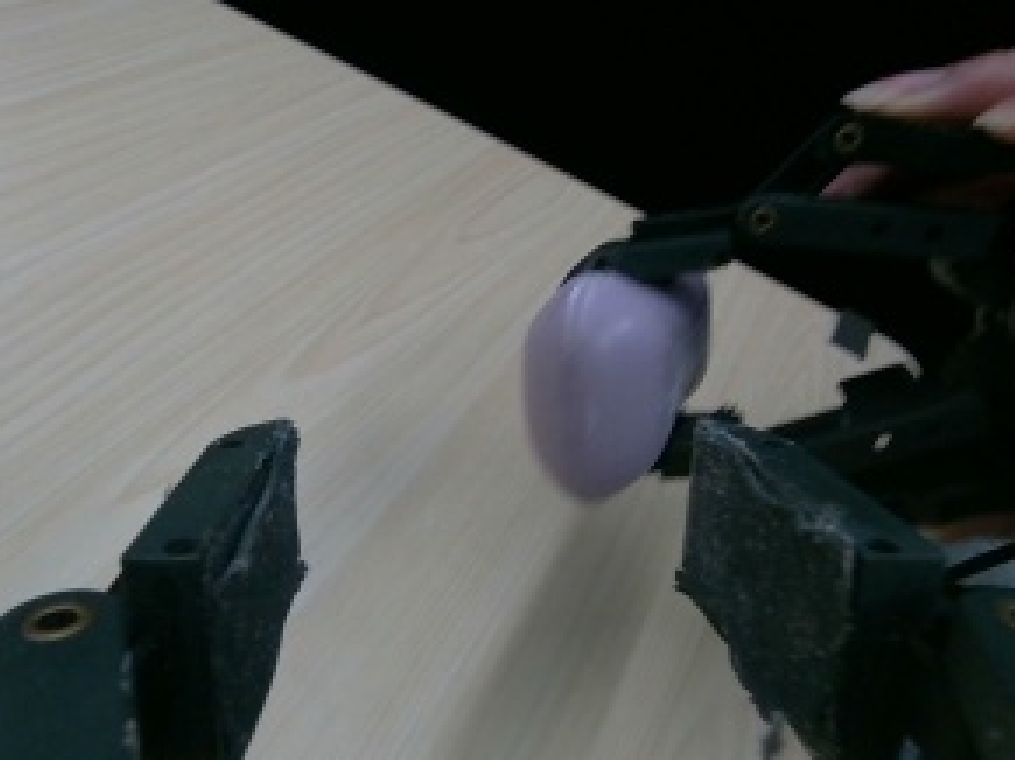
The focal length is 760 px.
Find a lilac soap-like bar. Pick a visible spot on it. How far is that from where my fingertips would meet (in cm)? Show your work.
Where the fingertips would meet: at (499, 471), depth ~ 11.4 cm
Lilac soap-like bar: at (617, 334), depth ~ 16.4 cm
Forward = object depth - fingertip depth = 16.4 - 11.4 = 5.0 cm
Right of the fingertips ~ 3.0 cm
Down from the fingertips ~ -2.6 cm
Distance = sqrt(forward**2 + right**2 + down**2) = sqrt(5.0**2 + 3.0**2 + (-2.6)**2) = 6.4 cm
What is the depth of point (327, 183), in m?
0.426
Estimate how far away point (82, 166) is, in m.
0.378
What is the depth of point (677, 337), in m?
0.175
